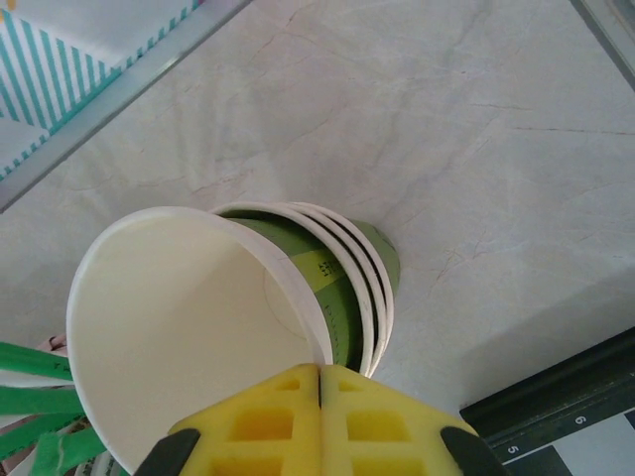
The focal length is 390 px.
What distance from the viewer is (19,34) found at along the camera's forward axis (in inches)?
10.15

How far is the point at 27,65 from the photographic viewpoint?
281 mm

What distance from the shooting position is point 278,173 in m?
0.288

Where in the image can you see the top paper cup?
[188,327]

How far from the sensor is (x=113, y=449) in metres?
0.122

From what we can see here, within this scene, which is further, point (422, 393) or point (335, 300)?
point (422, 393)

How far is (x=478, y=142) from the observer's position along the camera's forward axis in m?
0.254

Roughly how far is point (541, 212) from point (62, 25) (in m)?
0.346

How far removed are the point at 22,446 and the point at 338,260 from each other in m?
0.202

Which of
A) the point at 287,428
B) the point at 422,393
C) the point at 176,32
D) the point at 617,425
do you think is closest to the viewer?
the point at 287,428

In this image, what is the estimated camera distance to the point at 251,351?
172mm

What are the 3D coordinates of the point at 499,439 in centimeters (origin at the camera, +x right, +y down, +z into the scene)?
(10.7, 11.5, 22.2)

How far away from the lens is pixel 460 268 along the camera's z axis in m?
0.261

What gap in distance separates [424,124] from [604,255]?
13.9 cm

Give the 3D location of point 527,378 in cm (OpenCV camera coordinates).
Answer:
(14.1, 9.1, 25.4)

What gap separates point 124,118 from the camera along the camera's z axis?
31.8 cm

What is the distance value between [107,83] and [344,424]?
36.5 cm

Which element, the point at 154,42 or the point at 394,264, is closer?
the point at 394,264
